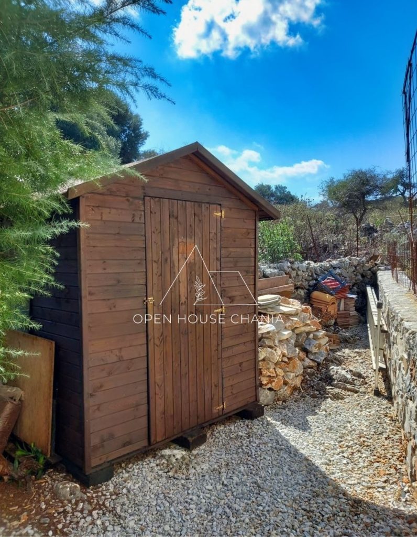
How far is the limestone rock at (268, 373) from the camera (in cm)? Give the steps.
Edges: (259, 373), (275, 373)
Actual size ~ 22.4 cm
Apparent size = 275 - 259 = 16 px
Focal length ~ 340 px
Distance from the camera = focal length * actual size / apparent size = 340 * 22.4 / 16 = 476.0 cm
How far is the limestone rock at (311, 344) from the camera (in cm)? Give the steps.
Edges: (304, 342), (320, 349)
Actual size ~ 30.4 cm
Apparent size = sqrt((320 - 304)**2 + (349 - 342)**2) = 17 px
Distance from the camera = focal length * actual size / apparent size = 340 * 30.4 / 17 = 608.0 cm
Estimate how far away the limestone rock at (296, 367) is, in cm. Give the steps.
Edges: (295, 358), (295, 375)
Actual size ~ 26.3 cm
Apparent size = 375 - 358 = 17 px
Distance from the camera = focal length * actual size / apparent size = 340 * 26.3 / 17 = 526.0 cm
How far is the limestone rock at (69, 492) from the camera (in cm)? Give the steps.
Edges: (54, 492), (81, 489)
Actual size ~ 21.3 cm
Apparent size = sqrt((81 - 54)**2 + (492 - 489)**2) = 27 px
Distance from the camera = focal length * actual size / apparent size = 340 * 21.3 / 27 = 268.2 cm
